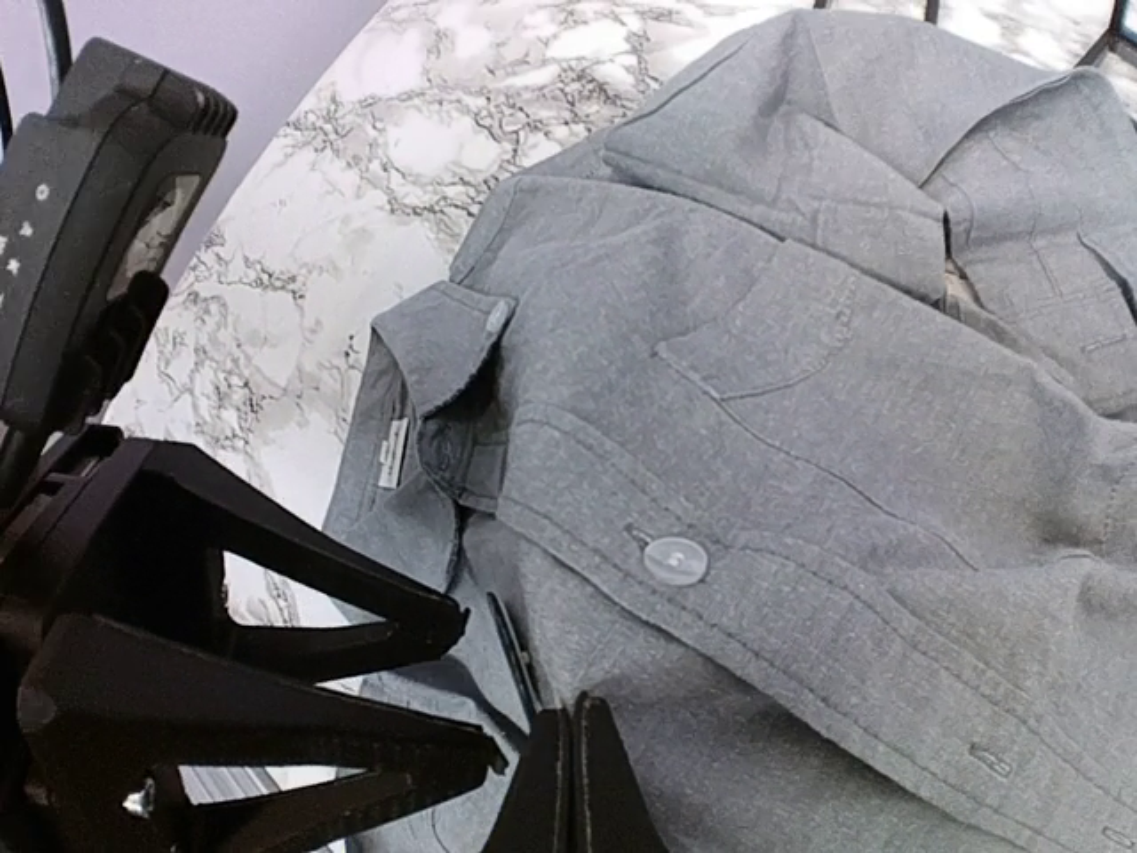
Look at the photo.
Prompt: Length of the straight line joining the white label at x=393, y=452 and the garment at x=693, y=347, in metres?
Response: 0.144 m

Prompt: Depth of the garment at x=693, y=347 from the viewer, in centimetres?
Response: 17.8 cm

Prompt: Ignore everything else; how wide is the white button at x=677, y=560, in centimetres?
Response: 1.6 cm

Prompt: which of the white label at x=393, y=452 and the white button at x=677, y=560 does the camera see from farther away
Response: The white label

